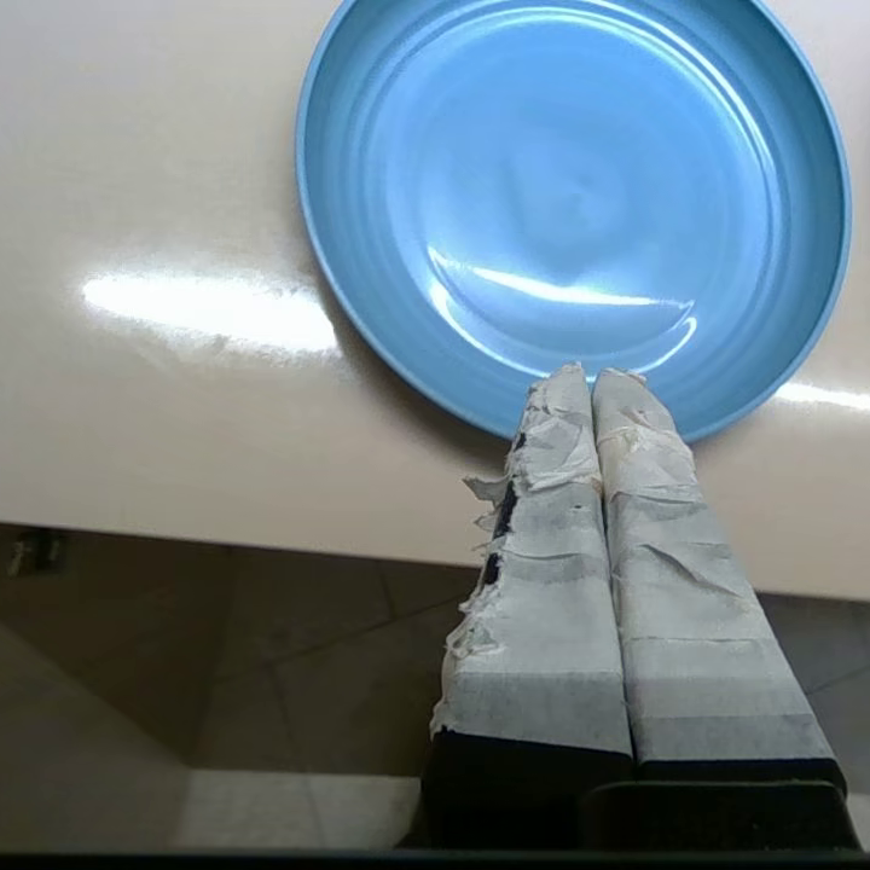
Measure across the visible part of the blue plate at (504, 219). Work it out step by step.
Real span ≈ 19.5 cm
Opposite edges: (306, 219), (848, 219)
Span in the image = 848 − 306 = 542 px
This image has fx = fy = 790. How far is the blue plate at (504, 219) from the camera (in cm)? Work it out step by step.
Distance = focal length × real span / span in the image = 790 × 19.5 / 542 = 28.4 cm
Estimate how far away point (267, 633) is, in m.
1.020
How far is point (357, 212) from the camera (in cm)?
26.6
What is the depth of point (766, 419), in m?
0.301
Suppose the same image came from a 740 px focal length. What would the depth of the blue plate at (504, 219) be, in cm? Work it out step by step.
Distance = focal length × real span / span in the image = 740 × 19.5 / 542 = 26.6 cm
